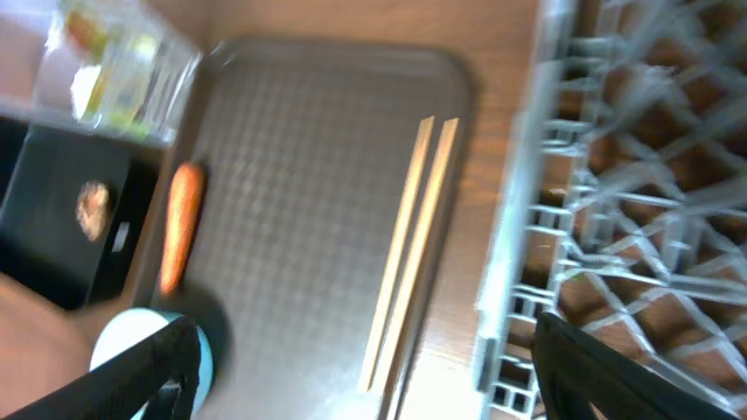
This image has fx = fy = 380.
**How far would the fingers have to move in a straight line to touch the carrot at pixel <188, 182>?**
The carrot at pixel <188, 182> is 34.6 cm away.

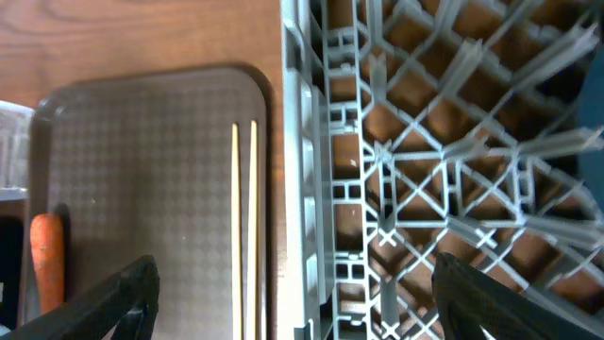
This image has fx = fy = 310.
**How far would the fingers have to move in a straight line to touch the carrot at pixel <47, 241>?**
The carrot at pixel <47, 241> is 37.0 cm away.

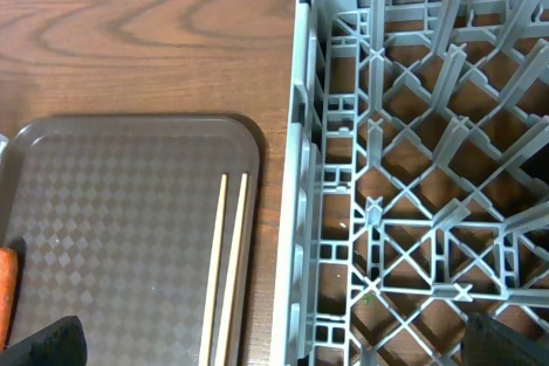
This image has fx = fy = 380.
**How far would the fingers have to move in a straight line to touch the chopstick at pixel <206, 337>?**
The chopstick at pixel <206, 337> is 26.6 cm away.

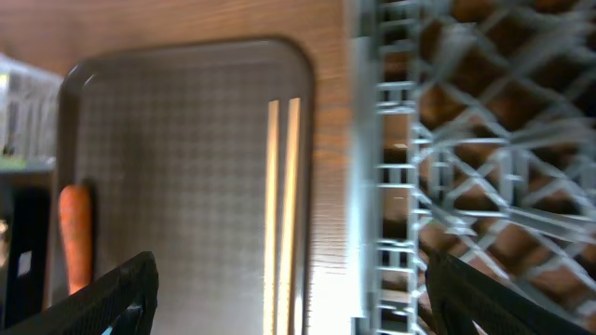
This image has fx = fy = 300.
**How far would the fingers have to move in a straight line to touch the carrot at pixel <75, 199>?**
The carrot at pixel <75, 199> is 33.3 cm away.

